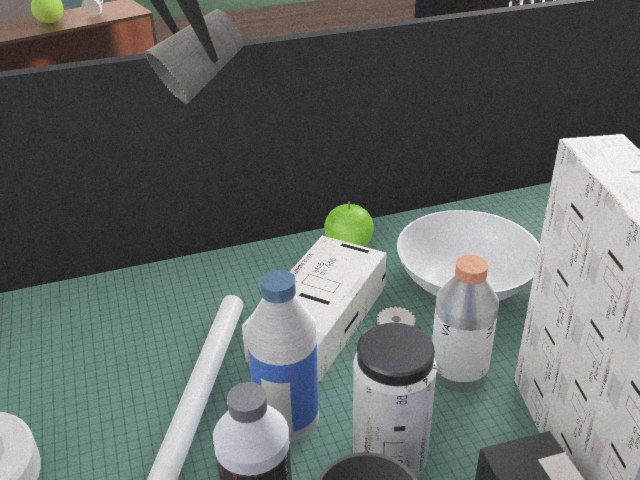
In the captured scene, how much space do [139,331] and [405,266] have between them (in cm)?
31.4

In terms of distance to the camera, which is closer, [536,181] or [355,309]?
[355,309]

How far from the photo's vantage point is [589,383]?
56.2 centimetres

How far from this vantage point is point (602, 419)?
54.5 centimetres

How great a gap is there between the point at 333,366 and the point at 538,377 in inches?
8.31

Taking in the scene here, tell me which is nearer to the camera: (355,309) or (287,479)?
(287,479)

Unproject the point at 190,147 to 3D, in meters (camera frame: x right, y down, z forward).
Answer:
(-0.178, -0.127, 0.976)

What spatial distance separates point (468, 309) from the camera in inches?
26.22

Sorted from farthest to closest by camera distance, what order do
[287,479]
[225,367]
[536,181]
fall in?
1. [536,181]
2. [225,367]
3. [287,479]

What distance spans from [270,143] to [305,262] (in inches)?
10.12

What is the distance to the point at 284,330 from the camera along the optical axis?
604 millimetres

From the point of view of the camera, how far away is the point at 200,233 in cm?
105.6

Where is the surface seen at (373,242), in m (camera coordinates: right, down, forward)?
(0.071, 0.003, 0.946)

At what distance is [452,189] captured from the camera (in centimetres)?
116.5

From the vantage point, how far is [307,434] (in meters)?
0.68

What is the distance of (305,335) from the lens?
61.3cm

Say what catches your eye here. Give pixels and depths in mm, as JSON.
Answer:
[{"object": "bottle", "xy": [285, 353], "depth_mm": 608}]

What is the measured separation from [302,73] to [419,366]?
0.54 m
